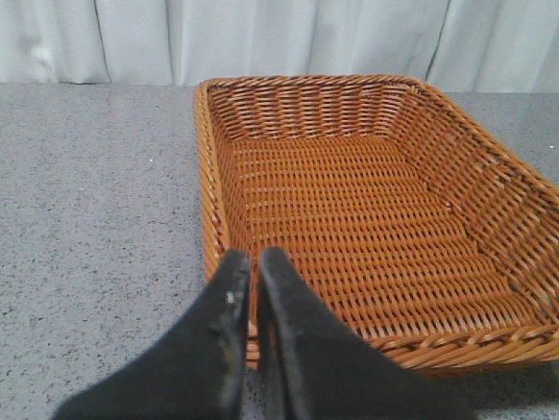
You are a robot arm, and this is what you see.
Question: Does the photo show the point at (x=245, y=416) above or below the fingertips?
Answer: below

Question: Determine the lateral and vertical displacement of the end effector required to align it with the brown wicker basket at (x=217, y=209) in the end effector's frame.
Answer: 18 millimetres to the left, 51 millimetres down

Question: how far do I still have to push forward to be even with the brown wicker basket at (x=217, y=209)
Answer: approx. 163 millimetres

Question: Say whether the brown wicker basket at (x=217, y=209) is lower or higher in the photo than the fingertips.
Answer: higher

